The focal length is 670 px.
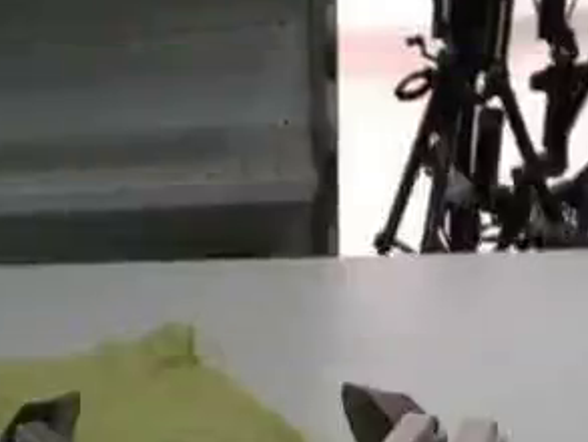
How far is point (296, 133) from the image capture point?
4.401ft

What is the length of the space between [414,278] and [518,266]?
86 mm

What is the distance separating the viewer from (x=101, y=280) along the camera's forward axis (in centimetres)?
56.3

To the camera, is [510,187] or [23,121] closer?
[510,187]

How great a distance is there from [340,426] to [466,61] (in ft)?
2.989

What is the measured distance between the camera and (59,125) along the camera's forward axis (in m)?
1.391

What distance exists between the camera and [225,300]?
51.9 centimetres

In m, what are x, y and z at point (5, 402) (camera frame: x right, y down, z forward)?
(-0.180, 0.113, 0.388)

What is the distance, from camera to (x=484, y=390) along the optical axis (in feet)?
1.299

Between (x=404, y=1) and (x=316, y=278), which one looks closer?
(x=316, y=278)

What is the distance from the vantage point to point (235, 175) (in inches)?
43.00

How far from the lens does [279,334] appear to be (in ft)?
1.521

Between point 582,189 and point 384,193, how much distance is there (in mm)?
412

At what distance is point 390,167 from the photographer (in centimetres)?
146.9

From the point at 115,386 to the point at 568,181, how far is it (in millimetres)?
1006

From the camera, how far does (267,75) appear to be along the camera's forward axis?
1.368 m

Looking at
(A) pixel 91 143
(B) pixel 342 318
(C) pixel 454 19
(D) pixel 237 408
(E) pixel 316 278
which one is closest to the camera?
(D) pixel 237 408

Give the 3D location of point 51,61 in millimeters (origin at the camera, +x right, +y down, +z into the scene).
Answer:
(-508, -333, 1353)

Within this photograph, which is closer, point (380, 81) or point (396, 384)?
point (396, 384)

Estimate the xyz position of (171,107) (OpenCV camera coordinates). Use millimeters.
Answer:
(-259, -235, 1384)

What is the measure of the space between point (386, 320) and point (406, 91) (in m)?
0.921

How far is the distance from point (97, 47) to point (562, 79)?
2.827ft

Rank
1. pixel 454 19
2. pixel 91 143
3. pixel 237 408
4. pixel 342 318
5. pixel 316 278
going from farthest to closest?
1. pixel 91 143
2. pixel 454 19
3. pixel 316 278
4. pixel 342 318
5. pixel 237 408
